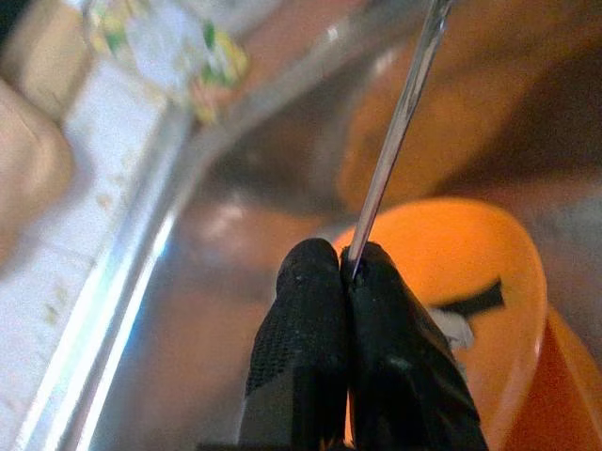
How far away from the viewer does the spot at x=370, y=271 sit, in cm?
7.8
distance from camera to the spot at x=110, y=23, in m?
0.300
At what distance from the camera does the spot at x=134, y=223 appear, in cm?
38.1
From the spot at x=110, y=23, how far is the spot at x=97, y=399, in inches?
11.8
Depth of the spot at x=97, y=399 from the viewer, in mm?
298
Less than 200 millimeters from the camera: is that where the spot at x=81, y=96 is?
No
